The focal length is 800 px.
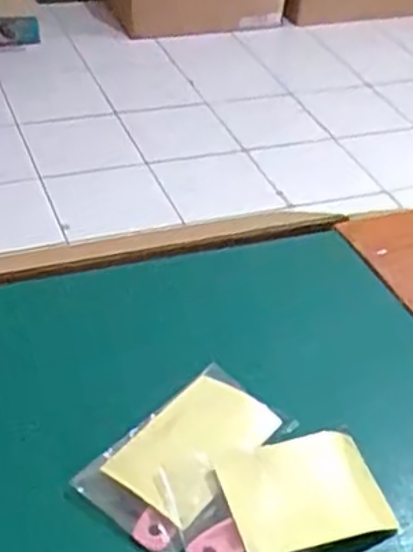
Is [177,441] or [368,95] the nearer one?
[177,441]

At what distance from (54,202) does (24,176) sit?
0.356 feet

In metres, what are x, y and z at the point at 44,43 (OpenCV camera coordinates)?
(-0.535, -0.768, 2.653)

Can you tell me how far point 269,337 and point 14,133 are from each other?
1.906 m

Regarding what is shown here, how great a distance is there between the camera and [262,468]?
1.450 feet

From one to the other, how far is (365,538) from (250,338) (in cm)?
16.7

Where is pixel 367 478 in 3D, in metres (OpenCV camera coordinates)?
(0.088, 0.111, 0.439)

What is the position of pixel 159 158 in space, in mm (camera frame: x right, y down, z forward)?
(-137, -342, 2345)

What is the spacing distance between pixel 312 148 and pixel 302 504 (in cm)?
210.2

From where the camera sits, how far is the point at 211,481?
436 millimetres

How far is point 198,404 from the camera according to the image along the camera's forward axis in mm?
474

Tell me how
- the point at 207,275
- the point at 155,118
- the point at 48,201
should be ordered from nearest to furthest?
the point at 207,275
the point at 48,201
the point at 155,118

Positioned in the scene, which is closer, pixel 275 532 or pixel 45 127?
pixel 275 532

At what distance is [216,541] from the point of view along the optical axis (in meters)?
0.412

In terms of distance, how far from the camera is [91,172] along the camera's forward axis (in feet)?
7.455

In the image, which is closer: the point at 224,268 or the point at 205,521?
the point at 205,521

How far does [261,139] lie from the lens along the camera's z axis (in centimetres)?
248.2

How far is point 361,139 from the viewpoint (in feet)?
8.228

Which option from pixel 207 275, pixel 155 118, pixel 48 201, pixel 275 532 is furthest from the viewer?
pixel 155 118

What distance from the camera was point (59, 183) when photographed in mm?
2234

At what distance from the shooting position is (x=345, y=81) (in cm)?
275.1

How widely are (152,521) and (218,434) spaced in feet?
0.204

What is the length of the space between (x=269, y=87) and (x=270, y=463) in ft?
7.681
